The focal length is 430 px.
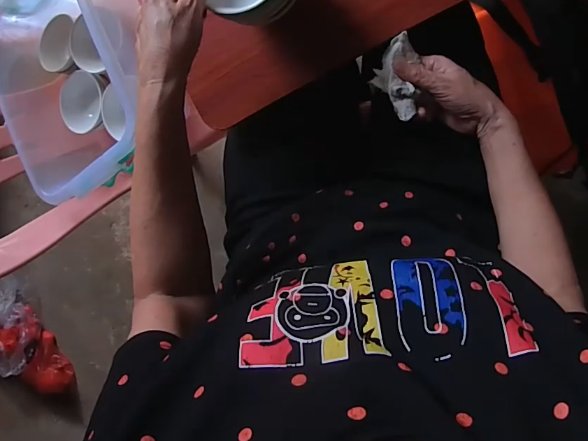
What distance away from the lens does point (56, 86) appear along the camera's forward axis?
593 mm

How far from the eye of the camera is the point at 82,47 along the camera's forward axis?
0.556m

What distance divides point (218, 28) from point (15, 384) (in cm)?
156.4

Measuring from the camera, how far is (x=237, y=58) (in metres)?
0.472

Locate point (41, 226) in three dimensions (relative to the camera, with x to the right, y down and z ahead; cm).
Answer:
(-37.1, 2.4, 55.5)

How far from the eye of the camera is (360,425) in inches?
8.16

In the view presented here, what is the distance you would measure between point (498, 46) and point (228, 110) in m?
0.476

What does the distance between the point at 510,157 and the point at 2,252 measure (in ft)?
2.165

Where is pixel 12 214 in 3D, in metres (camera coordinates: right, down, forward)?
(-0.983, 0.023, 1.273)

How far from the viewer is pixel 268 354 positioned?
0.883 feet

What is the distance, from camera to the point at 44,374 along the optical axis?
1333mm

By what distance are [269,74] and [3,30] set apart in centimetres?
45.3

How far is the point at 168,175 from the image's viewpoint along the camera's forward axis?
1.186 feet

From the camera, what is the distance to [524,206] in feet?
1.316

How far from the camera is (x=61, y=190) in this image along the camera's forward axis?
527mm

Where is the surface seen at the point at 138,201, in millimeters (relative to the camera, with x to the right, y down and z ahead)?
(-141, -14, 371)
